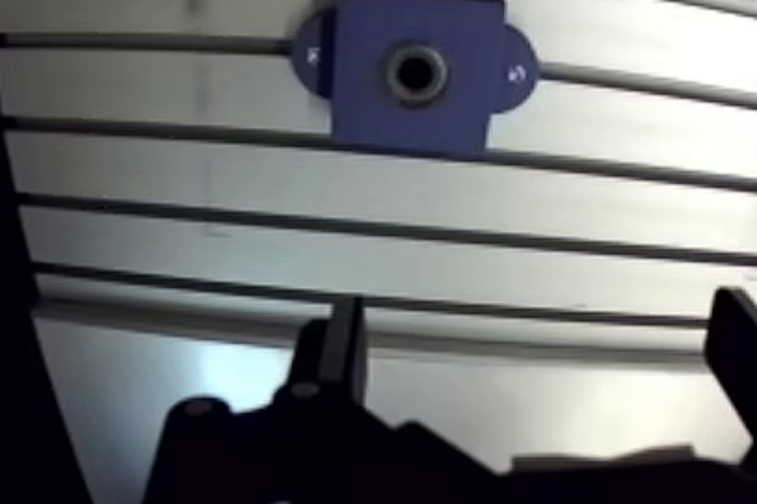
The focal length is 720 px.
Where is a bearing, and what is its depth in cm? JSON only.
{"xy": [395, 71], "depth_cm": 32.0}
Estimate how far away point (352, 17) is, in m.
0.31
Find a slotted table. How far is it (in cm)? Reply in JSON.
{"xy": [188, 186], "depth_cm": 38.1}
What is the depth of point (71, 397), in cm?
45.2
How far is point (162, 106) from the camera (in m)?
0.36
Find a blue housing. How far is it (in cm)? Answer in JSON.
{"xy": [363, 95], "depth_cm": 32.6}
